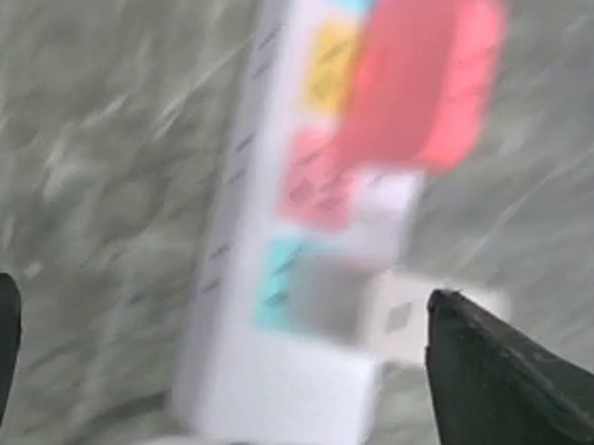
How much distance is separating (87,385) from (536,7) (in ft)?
0.942

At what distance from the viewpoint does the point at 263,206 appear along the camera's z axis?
0.988 feet

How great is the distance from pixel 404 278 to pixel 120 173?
0.366 ft

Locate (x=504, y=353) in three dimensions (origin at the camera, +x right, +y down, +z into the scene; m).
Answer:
(0.028, 0.017, 0.111)

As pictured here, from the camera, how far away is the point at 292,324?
1.021ft

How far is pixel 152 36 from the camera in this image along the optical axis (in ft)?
1.000

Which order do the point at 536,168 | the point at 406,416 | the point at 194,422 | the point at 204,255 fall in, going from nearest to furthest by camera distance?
the point at 194,422 → the point at 204,255 → the point at 406,416 → the point at 536,168

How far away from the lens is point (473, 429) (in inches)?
4.84

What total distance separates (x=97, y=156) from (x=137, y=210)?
2.6 centimetres

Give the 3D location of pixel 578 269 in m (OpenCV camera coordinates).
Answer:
(0.151, 0.025, 0.452)

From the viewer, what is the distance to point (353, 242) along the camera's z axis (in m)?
0.326

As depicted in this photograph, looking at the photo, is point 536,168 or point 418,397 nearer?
point 418,397

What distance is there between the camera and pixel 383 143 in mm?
292

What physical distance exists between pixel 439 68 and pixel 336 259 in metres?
0.080

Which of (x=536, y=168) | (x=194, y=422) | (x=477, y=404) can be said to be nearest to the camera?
(x=477, y=404)

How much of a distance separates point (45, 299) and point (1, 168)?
0.160 feet

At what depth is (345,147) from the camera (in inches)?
12.29

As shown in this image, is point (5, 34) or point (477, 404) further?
point (5, 34)

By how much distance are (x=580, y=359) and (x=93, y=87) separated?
308mm

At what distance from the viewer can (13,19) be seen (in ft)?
0.904

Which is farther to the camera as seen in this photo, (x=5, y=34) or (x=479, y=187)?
(x=479, y=187)

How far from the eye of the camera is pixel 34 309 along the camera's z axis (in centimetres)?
28.7

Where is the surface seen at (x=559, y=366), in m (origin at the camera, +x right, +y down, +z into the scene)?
(0.034, 0.019, 0.109)
